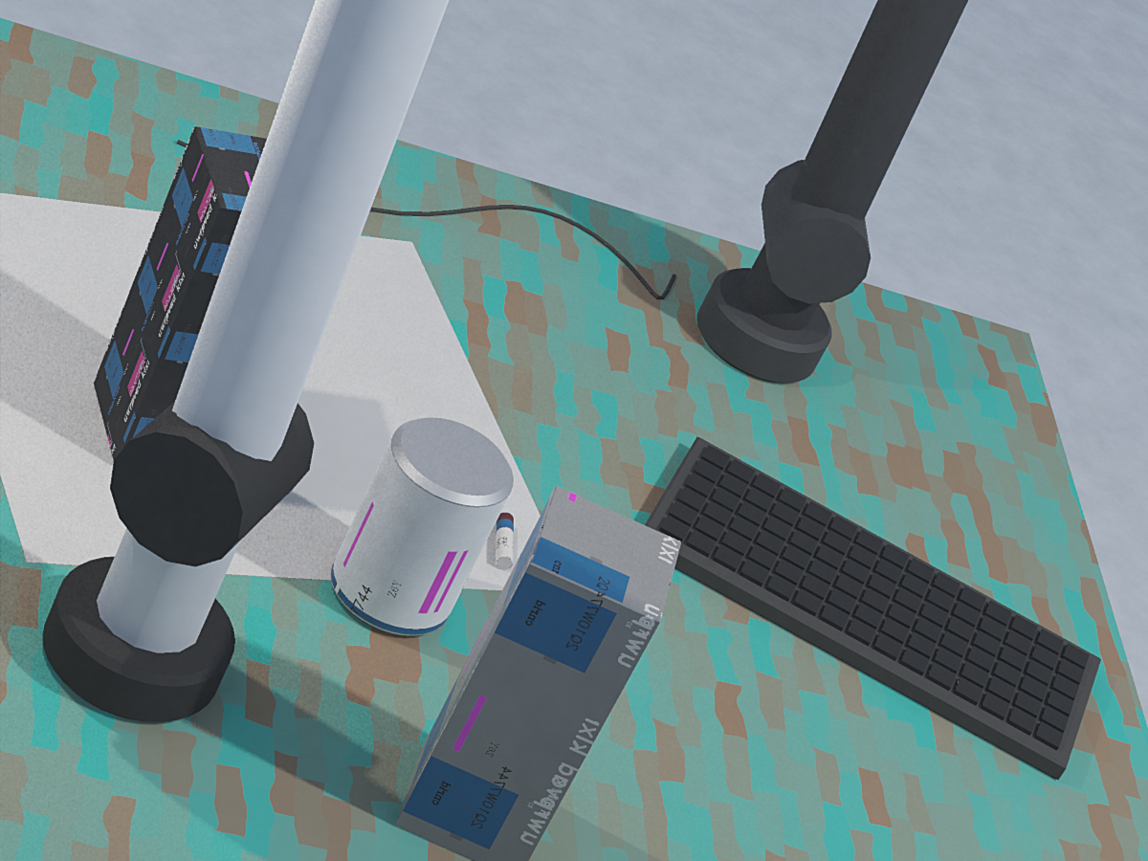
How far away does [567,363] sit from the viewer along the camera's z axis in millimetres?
2140

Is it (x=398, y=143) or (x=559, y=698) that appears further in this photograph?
(x=398, y=143)

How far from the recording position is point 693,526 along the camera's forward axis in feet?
6.647

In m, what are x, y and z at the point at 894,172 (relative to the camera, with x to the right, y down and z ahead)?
(0.451, -0.364, 4.531)

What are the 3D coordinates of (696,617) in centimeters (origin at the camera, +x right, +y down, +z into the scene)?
(7.6, 11.5, 197.8)

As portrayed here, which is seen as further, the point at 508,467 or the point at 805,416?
the point at 805,416

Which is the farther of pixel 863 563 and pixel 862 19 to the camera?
pixel 862 19

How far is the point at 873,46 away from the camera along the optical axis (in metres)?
2.092

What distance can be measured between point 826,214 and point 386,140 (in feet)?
2.183

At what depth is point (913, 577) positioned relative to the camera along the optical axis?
2.073m

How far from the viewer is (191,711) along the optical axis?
1722 millimetres

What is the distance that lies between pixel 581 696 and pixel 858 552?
0.454 m

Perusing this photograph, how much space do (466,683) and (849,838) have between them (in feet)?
1.013

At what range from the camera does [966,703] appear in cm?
199.4

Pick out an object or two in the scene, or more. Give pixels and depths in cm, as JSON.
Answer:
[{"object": "battery", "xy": [504, 540], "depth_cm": 194.3}, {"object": "can", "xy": [421, 526], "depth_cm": 179.9}]

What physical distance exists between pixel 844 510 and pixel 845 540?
0.203 feet

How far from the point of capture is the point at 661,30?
4.589m

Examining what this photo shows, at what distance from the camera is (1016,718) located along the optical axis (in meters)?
1.997
